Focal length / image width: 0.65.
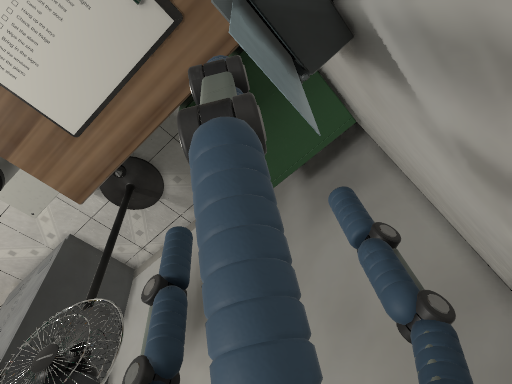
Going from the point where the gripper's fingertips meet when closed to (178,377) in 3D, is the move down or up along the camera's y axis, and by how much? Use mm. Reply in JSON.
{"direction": "down", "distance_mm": 79}

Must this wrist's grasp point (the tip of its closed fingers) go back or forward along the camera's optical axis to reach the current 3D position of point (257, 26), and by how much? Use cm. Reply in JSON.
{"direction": "forward", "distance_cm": 8.8}

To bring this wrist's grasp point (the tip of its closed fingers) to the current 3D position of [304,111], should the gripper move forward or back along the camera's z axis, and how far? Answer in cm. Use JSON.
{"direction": "forward", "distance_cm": 3.6}

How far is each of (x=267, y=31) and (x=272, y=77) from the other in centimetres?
13.0

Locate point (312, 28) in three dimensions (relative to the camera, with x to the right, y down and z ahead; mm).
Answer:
(46, -133, 275)

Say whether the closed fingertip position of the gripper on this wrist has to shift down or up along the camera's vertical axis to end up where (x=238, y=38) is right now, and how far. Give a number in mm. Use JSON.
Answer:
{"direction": "up", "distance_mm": 77}

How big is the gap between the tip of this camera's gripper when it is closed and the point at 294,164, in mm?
1013

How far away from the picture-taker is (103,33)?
1.884 ft

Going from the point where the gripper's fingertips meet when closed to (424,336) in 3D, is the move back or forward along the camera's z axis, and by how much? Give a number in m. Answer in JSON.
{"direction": "back", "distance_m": 0.057}

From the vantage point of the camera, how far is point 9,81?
600 millimetres

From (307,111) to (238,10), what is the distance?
0.09 meters

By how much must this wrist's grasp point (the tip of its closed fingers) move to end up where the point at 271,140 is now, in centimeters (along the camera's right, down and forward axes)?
(5.4, -16.6, 93.8)

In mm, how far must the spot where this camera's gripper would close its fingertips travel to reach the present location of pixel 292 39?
162

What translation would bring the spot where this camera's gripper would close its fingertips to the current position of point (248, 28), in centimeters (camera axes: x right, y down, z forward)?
(-0.2, -10.4, 4.7)

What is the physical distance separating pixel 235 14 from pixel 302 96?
6.9 cm

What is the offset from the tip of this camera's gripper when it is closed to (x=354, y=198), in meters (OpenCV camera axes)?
(0.056, 0.007, 0.007)

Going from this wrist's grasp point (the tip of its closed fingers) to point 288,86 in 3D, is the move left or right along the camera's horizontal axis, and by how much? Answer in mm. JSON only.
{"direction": "right", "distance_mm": 24}

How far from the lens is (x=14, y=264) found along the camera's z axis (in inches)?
78.22

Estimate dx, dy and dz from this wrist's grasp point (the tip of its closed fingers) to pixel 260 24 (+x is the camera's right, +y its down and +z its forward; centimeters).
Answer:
(0.7, -13.8, 11.0)

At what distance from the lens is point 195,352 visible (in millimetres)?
1253
